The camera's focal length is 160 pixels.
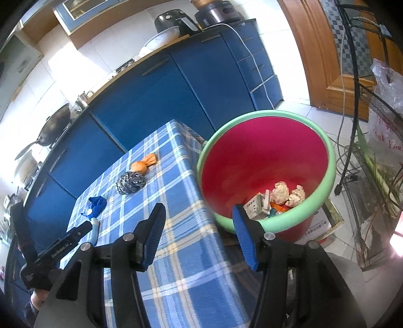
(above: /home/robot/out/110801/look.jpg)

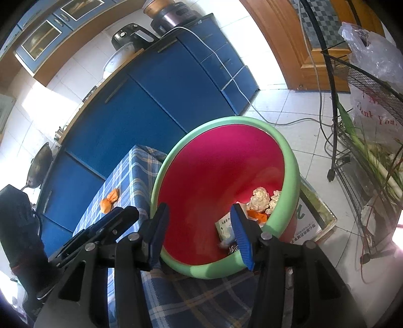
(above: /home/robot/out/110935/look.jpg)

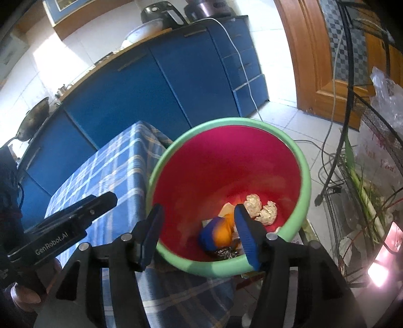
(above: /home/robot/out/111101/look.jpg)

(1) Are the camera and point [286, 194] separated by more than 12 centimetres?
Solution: yep
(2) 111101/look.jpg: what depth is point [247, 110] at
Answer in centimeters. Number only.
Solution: 109.2
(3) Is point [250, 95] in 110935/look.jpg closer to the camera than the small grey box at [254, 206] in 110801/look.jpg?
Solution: nope
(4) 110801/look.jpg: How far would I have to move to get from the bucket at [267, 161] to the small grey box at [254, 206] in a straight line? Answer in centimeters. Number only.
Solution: 11.8
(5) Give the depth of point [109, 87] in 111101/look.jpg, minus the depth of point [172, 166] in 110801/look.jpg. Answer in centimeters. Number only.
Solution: 24.4
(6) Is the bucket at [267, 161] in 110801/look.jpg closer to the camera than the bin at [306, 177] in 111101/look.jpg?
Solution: nope
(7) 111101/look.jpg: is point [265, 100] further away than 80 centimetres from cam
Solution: yep
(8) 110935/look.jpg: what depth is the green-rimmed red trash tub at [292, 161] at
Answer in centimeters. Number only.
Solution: 13.7
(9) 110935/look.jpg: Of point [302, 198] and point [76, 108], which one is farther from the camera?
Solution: point [76, 108]
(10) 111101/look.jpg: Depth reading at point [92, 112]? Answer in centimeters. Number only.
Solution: 52.8
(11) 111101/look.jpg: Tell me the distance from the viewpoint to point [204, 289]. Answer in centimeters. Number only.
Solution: 18.6
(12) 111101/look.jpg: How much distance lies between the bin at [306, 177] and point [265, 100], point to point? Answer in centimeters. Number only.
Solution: 126.6
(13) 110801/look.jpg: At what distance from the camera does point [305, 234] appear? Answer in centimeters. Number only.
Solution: 29.8
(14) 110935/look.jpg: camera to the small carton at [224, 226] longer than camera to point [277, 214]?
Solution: yep
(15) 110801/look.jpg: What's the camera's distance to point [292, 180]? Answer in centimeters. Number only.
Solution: 37.3
